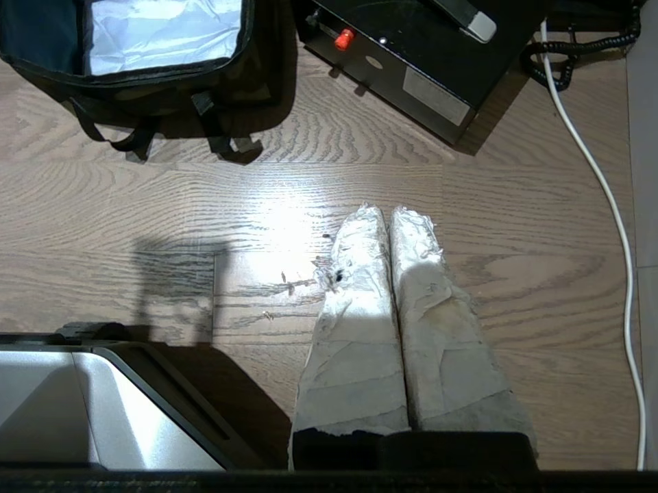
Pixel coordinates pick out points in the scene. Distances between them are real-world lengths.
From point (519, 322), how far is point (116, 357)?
1.646 ft

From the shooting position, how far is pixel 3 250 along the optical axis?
25.94 inches

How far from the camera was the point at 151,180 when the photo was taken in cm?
65.9

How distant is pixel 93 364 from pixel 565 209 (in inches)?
24.14

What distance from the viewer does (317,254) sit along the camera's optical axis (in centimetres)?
63.4

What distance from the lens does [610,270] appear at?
60.7cm

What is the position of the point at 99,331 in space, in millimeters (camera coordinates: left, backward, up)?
(281, -552, -105)

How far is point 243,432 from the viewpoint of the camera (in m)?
0.616

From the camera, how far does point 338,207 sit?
2.099 feet

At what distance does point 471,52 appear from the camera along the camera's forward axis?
50.5 centimetres

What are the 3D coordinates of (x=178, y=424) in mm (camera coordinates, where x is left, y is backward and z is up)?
(135, -401, -160)

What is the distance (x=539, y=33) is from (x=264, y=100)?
0.411 meters

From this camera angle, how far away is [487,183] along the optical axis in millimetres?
631

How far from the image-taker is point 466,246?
2.043ft

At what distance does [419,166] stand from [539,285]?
9.45 inches

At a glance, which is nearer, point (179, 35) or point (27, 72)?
point (27, 72)

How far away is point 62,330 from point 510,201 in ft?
2.002

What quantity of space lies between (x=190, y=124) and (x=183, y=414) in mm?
429

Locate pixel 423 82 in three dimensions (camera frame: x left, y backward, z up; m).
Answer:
(-0.113, -0.523, 0.195)

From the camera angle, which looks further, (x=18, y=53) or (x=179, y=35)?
(x=179, y=35)
